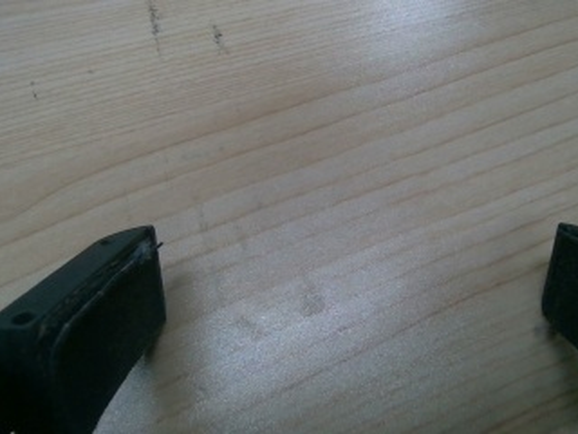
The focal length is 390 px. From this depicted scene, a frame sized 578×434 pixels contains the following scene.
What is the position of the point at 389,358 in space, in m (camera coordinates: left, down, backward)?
(-0.026, 0.037, -0.101)

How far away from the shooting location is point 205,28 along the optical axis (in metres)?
0.149

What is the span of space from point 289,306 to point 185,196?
4.6 centimetres

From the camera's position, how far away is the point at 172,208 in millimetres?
120

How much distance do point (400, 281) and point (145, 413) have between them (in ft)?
0.242

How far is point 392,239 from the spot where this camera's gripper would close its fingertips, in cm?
1.4

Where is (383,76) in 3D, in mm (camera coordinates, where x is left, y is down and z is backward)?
(-34, -50, -138)

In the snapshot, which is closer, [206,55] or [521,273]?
[521,273]

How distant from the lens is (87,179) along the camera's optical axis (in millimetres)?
123

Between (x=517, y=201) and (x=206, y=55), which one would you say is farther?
(x=206, y=55)

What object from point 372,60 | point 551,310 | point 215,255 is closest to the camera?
point 551,310

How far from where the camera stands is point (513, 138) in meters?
0.126

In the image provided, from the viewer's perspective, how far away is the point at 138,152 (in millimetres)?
127

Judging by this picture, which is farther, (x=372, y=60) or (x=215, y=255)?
(x=372, y=60)

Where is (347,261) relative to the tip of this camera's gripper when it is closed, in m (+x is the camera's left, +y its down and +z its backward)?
(0.000, 0.006, 0.000)

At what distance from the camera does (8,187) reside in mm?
122

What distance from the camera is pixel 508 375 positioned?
0.099m

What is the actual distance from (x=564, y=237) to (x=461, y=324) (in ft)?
0.118

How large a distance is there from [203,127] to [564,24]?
14.4 centimetres

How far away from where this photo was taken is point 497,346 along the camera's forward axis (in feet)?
0.334

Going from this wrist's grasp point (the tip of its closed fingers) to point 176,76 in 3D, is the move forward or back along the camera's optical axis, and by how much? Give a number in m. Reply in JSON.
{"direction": "forward", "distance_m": 0.028}

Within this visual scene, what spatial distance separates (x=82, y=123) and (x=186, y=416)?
96mm

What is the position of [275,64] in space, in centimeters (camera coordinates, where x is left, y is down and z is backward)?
(0.5, -5.5, -14.1)

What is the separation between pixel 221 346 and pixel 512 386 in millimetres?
77

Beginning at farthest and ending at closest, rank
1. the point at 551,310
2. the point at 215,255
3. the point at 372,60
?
the point at 372,60
the point at 215,255
the point at 551,310

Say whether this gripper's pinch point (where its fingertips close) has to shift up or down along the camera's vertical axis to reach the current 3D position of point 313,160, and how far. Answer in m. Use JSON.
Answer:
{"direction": "up", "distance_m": 0.025}

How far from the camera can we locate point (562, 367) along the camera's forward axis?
0.100m
